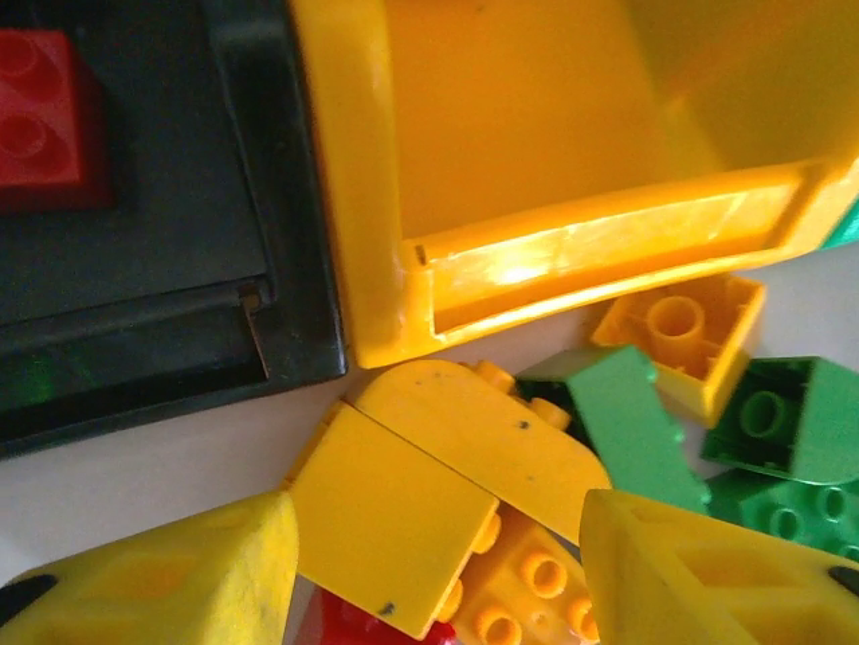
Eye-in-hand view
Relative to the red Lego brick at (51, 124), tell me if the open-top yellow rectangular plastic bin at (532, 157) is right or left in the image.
right
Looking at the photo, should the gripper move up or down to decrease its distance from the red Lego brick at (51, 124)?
up
